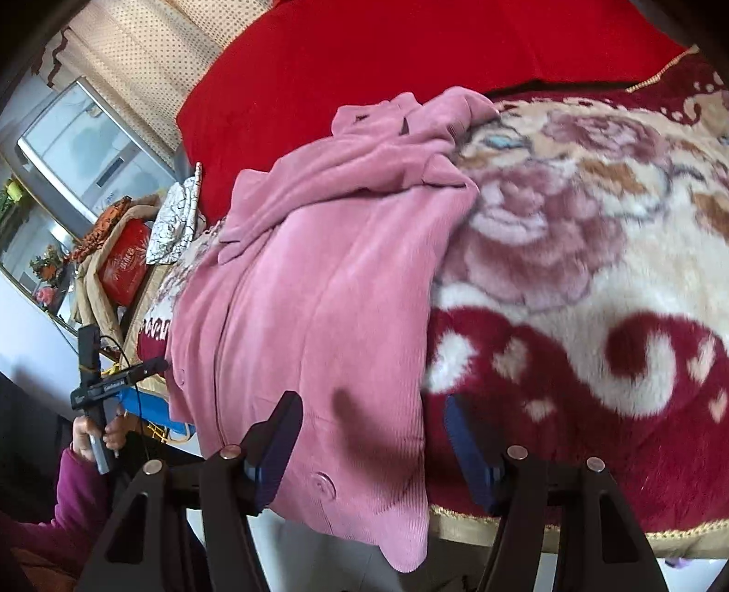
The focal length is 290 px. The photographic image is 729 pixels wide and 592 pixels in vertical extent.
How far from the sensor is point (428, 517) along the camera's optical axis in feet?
0.309

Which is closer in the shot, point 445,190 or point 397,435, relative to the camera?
point 397,435

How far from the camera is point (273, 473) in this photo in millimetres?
73

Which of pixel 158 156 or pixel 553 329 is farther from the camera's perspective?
pixel 158 156

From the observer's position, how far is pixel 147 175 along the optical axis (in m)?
1.114

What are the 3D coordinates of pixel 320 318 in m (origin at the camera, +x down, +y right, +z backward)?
(0.014, -0.028, -0.181)

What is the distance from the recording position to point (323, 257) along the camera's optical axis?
21.7 cm

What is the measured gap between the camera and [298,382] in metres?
0.172

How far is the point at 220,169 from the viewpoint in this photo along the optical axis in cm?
78.9

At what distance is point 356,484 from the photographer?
0.122 m

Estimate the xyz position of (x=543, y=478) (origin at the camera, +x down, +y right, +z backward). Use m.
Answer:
(0.048, 0.049, -0.053)

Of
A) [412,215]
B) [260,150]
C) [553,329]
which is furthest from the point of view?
[260,150]

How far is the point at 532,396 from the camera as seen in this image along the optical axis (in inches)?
3.85

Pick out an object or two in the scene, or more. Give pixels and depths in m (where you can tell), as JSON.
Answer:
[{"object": "button", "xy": [323, 485], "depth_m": 0.133}, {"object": "purple sleeve", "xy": [65, 503]}]

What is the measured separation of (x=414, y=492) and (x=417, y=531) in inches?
0.84

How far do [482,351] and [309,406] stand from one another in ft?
0.336

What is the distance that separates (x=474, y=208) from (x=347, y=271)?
0.096 meters

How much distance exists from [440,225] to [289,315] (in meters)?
0.122
